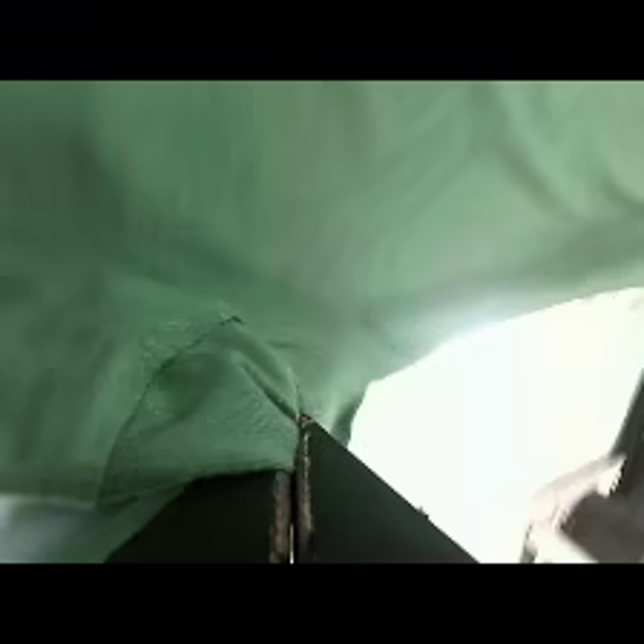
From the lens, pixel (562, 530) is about 57.1 centimeters away.
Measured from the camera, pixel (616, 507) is 56.5 centimeters away.
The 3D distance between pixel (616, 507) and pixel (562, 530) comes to 4.8 centimeters.
